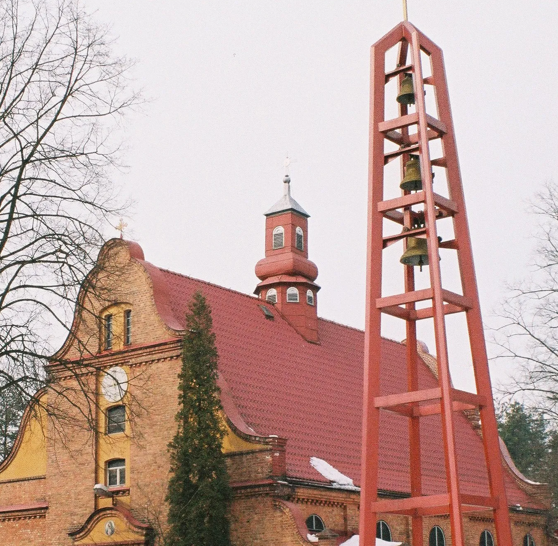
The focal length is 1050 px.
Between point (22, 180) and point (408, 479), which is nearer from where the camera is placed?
point (22, 180)

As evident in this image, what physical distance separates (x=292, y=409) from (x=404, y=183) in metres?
11.2

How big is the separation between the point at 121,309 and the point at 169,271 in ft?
6.56

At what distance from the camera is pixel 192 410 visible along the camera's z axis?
24407 millimetres

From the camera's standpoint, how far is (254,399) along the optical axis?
1086 inches

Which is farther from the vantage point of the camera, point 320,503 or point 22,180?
point 320,503

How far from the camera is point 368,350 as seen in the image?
18174mm

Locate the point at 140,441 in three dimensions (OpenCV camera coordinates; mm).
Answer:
(-3578, 4336, 26866)

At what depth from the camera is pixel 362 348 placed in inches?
1438

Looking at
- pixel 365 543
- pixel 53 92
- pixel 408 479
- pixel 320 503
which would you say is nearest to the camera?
pixel 365 543

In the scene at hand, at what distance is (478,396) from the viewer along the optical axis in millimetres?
18168

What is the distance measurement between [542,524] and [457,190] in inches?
808

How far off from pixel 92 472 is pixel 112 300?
635 cm

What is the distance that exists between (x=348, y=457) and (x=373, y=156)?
12.0m

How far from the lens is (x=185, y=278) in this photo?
30390mm

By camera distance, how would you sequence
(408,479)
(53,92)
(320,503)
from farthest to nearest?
(408,479)
(320,503)
(53,92)

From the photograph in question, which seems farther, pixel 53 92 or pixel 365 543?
pixel 53 92

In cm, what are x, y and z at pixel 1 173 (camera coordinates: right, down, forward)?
(-539, -193, 2026)

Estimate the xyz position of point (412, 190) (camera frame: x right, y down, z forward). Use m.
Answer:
(2.44, -1.49, 19.37)

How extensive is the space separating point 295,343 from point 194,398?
849 cm

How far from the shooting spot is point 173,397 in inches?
1046

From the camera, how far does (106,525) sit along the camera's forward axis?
2639cm

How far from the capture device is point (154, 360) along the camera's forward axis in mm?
27246
